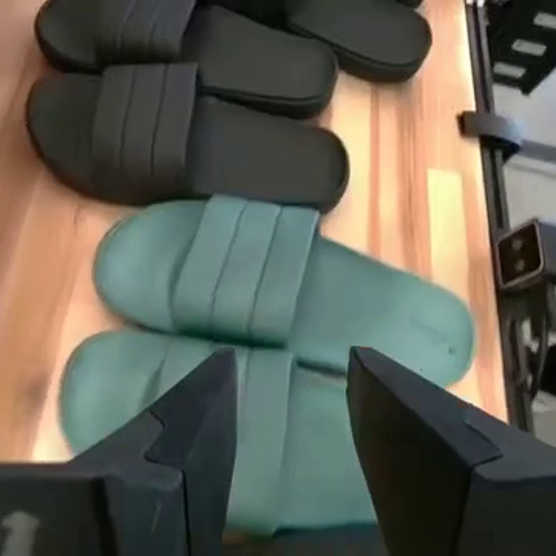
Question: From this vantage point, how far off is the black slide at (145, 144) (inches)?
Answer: about 13.0 inches

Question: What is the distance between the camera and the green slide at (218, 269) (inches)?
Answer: about 12.0 inches

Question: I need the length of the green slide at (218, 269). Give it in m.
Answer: about 0.262 meters

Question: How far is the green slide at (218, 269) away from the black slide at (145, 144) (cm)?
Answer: about 10.1 centimeters

